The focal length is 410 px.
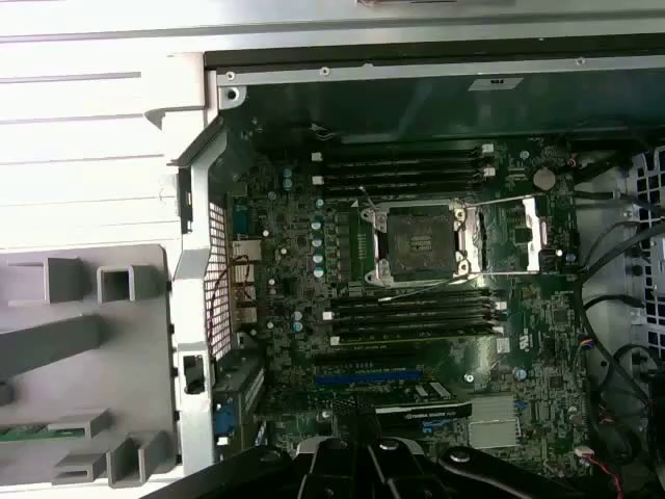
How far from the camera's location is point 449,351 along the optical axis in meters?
0.363

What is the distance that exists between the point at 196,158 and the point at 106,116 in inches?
8.68

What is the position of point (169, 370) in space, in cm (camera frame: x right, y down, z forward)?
(-14.6, 10.6, 37.3)

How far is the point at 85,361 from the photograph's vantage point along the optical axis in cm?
37.0

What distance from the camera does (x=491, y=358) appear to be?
36.4 cm

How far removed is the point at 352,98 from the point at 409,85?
3.6cm

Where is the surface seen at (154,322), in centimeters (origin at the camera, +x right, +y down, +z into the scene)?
(-16.0, 6.3, 37.4)

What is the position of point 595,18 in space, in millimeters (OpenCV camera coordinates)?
(259, -230, 399)

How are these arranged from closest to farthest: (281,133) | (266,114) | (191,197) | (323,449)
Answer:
(323,449) < (191,197) < (266,114) < (281,133)

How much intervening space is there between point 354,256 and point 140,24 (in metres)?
0.300

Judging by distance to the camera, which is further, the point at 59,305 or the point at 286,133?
the point at 59,305

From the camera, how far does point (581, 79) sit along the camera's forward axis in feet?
0.773

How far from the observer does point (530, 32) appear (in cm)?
39.6

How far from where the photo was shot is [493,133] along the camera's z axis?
363 mm

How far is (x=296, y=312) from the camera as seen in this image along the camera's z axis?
352 mm

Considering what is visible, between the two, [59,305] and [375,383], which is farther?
[59,305]

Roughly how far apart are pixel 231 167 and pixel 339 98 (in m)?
0.082

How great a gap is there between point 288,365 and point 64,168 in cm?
27.6

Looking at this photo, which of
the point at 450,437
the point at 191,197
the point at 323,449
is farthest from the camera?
the point at 450,437

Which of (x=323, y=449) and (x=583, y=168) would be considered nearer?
(x=323, y=449)

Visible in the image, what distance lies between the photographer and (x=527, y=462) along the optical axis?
14.24 inches

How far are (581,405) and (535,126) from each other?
249 mm

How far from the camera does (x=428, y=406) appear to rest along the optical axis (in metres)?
0.290
